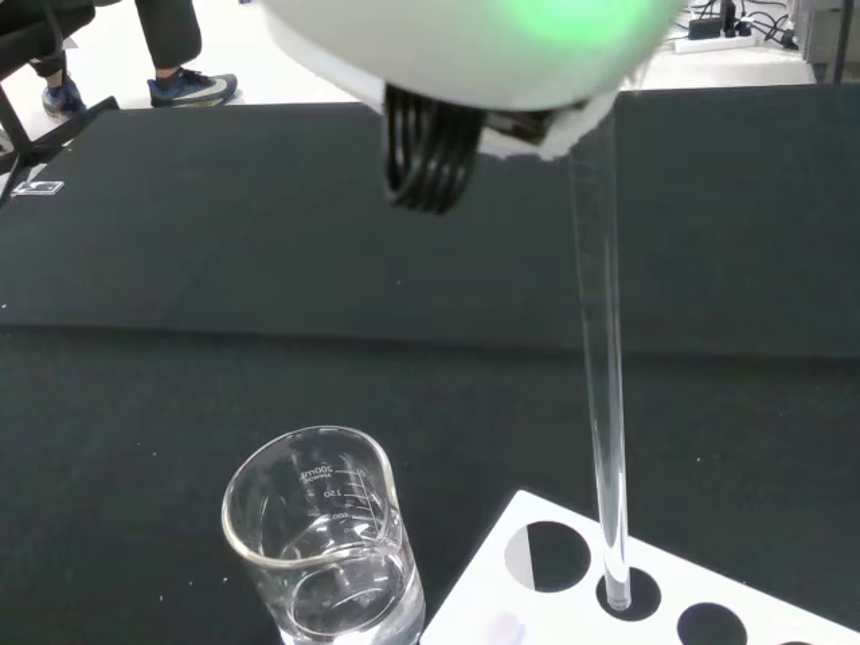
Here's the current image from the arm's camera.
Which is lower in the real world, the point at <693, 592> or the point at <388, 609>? the point at <388, 609>
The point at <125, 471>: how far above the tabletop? 0.0 centimeters
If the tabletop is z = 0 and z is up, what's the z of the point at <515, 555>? 8.3 centimeters
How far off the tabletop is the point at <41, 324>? 0.0 centimeters
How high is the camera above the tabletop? 34.6 centimeters
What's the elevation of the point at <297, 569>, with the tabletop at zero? 9.4 centimeters
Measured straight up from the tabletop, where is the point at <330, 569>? 8.9 centimeters
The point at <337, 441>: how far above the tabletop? 8.9 centimeters
